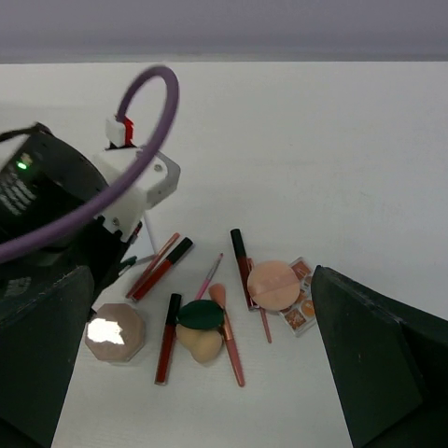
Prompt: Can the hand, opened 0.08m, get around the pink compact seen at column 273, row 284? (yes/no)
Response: yes

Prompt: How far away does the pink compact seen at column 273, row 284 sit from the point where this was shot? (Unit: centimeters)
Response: The camera is 42cm from the pink compact seen at column 273, row 284.

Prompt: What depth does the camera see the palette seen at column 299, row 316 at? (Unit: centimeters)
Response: I'd estimate 41cm.

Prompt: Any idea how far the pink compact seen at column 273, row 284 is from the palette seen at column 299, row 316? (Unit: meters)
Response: I'd say 0.05m.

